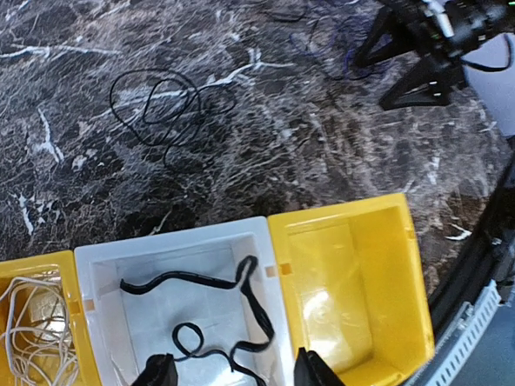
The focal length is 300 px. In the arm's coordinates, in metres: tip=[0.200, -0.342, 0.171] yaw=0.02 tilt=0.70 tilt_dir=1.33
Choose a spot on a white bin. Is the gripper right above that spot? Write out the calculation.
White bin: at (177, 247)
Spot straight below the gripper: (198, 319)
Gap right in the picture ≈ -0.019 m
Gap up in the picture ≈ 0.051 m
Picture right, in the arm's axes = (cos(yaw), sin(yaw)) = (cos(0.02), sin(0.02)) = (1.000, 0.020)
Picture up, in the arm's axes = (-sin(yaw), cos(yaw)) = (-0.020, 1.000)
Move = gap right × picture right + gap up × picture up = -0.019 × (1.000, 0.020) + 0.051 × (-0.020, 1.000) = (-0.020, 0.051) m
New position = tip + move = (0.200, -0.342) + (-0.020, 0.051) = (0.180, -0.291) m
Distance to move = √((-0.020)² + 0.051²) = 0.055 m
Lined up (within 0.02 m)? 0.055 ≥ 0.02, so no
